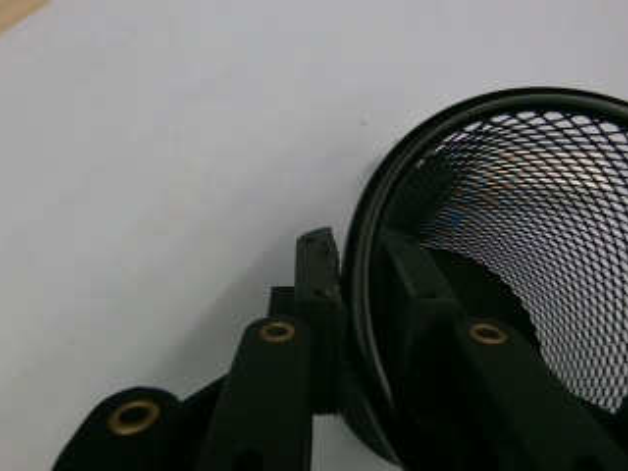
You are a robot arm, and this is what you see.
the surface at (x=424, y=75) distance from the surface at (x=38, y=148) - 19.5 cm
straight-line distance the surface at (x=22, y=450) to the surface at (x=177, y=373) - 6.0 cm
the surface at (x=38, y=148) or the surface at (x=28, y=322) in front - the surface at (x=28, y=322)
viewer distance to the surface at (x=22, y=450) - 15.6 cm
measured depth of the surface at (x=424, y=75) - 22.1 cm
